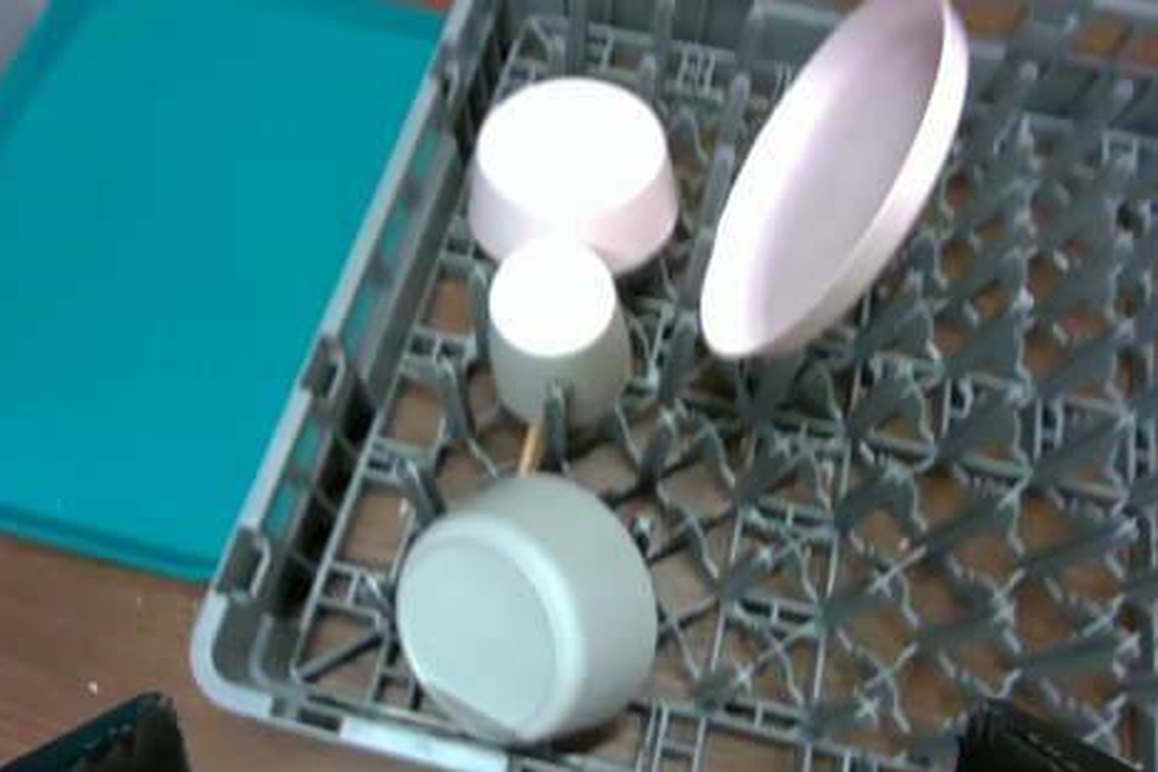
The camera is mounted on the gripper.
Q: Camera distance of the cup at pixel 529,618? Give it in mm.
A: approx. 298 millimeters
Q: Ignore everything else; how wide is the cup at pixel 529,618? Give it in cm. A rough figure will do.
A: approx. 10 centimeters
